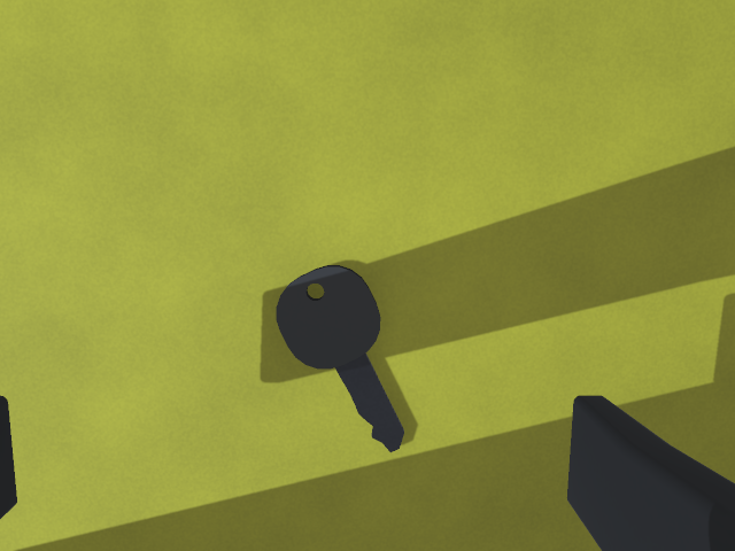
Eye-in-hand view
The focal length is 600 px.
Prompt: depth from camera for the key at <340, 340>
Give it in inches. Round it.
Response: 5

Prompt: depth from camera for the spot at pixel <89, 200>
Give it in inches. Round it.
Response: 5

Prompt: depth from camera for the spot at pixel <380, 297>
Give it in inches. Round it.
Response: 5

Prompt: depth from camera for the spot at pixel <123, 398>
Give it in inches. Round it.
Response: 6

